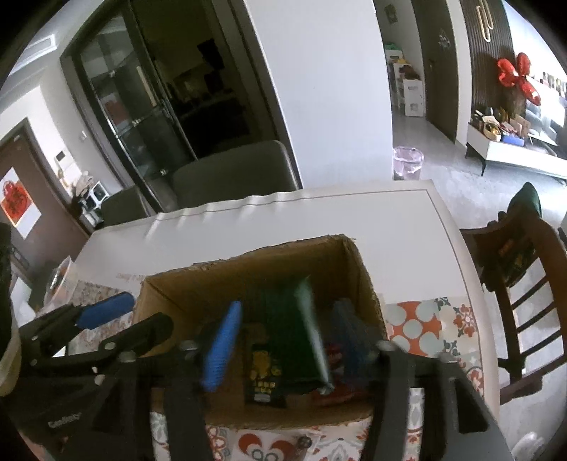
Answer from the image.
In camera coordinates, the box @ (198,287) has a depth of 22.6 centimeters.
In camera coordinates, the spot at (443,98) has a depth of 164.0 centimeters.
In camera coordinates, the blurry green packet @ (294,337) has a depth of 10.7 centimeters.
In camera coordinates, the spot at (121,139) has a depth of 127.2 centimeters.
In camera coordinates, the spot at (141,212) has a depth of 67.8 centimeters.
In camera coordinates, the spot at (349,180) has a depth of 130.7 centimeters.
